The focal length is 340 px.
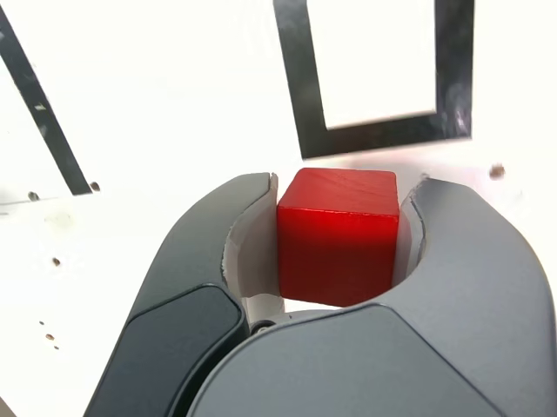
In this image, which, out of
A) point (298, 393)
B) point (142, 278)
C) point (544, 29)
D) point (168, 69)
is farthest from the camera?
point (142, 278)

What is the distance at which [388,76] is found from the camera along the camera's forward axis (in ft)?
0.602

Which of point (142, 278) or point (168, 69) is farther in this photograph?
point (142, 278)

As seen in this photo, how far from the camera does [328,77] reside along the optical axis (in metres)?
0.190

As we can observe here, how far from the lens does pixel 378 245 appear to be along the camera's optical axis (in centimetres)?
10.9

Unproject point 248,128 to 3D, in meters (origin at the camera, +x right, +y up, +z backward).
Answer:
(-0.017, 0.051, -0.214)

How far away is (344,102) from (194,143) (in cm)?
10.0

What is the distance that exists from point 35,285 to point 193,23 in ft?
0.983

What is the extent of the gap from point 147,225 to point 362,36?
0.660 ft

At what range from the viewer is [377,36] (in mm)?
176

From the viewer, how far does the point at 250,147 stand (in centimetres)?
21.9

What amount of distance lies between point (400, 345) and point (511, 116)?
0.178 meters

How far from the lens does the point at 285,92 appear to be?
0.653 ft

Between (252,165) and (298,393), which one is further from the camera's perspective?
(252,165)

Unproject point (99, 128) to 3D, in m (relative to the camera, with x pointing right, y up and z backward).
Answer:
(-0.124, 0.057, -0.237)

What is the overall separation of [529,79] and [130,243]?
0.287 m

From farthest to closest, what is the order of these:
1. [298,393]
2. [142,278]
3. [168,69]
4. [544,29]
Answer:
[142,278]
[168,69]
[544,29]
[298,393]

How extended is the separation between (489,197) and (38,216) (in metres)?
0.343

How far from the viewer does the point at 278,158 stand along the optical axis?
0.718 feet

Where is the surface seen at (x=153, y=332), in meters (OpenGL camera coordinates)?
(-0.024, -0.024, -0.066)

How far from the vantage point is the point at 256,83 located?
0.200m

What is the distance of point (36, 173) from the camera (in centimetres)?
26.8

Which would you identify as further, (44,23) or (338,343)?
(44,23)
